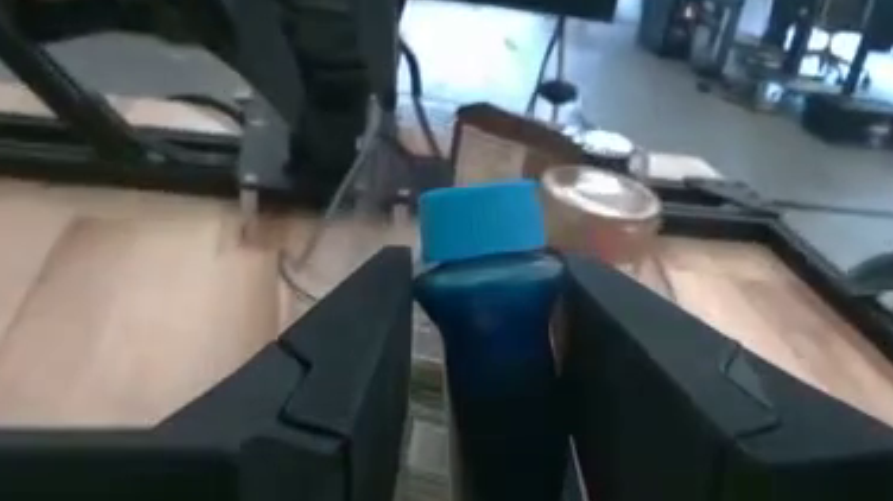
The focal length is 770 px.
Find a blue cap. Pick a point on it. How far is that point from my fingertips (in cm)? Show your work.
Where the fingertips would meet: at (498, 276), depth ≈ 10.9 cm
Blue cap: at (485, 226), depth ≈ 9.8 cm
Forward = object depth - fingertip depth = 9.8 - 10.9 = -1.1 cm
Right of the fingertips ≈ -0.3 cm
Down from the fingertips ≈ -0.8 cm
Total distance = √(forward² + right² + down²) = √((-1.1)² + (-0.3)² + (-0.8)²) = 1.4 cm
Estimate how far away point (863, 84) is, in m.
4.501
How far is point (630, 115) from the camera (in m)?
3.954
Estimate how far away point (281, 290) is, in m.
0.455
